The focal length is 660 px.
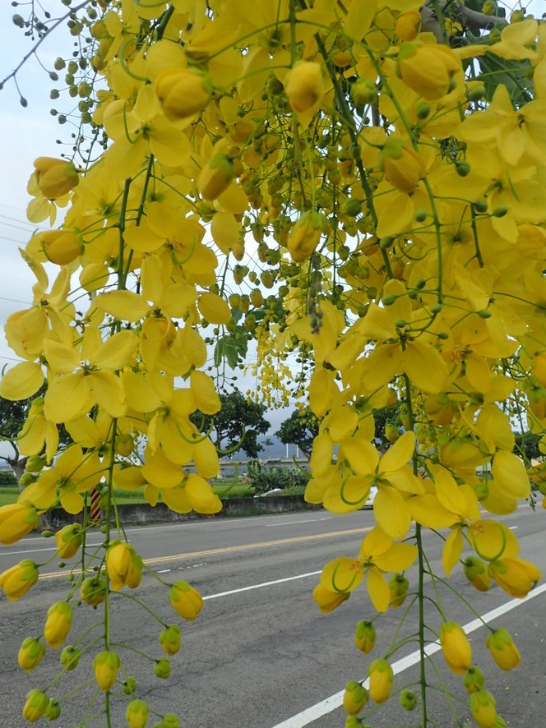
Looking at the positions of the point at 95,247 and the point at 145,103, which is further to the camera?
the point at 95,247

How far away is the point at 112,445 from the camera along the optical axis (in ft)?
2.10

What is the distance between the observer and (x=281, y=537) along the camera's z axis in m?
11.0

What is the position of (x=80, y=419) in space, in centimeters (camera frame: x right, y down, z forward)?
(-19, 5, 63)

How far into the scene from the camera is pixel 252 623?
5302 millimetres

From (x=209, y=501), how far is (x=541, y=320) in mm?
379

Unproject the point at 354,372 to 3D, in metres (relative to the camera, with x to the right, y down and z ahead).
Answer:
(0.07, 0.01, 0.59)

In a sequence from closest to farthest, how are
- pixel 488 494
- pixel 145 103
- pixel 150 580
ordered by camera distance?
pixel 145 103 < pixel 488 494 < pixel 150 580

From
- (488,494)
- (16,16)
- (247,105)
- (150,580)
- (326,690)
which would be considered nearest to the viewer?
(488,494)

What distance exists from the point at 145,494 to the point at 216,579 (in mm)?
6794

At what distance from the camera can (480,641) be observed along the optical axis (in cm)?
483

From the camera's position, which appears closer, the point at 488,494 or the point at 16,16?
the point at 488,494

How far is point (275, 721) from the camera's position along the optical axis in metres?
3.46

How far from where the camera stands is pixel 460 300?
1.92 ft

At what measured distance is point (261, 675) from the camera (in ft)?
13.5

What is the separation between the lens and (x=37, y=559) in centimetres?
800

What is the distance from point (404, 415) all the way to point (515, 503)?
16 centimetres

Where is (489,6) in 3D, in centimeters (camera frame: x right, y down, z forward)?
(38, -63, 118)

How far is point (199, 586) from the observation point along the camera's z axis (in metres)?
6.72

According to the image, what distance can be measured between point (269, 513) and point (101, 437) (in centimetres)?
1659

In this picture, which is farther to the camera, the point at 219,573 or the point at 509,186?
the point at 219,573

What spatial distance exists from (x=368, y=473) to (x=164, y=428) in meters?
0.19

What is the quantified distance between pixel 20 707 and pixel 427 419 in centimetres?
357
